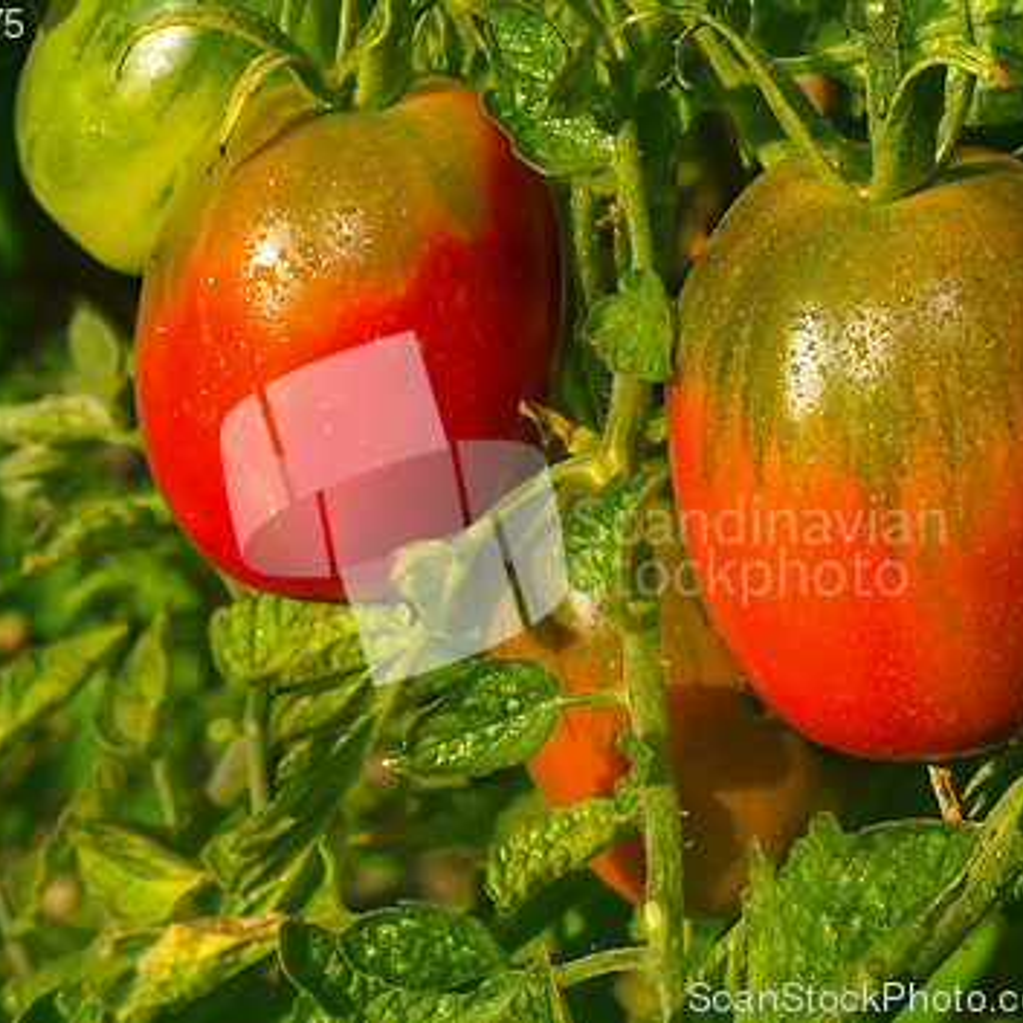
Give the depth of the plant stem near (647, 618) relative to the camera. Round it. 29 cm
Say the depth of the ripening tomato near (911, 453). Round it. 26 cm
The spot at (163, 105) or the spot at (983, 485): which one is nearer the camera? the spot at (983, 485)
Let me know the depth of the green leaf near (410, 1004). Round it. 29 cm
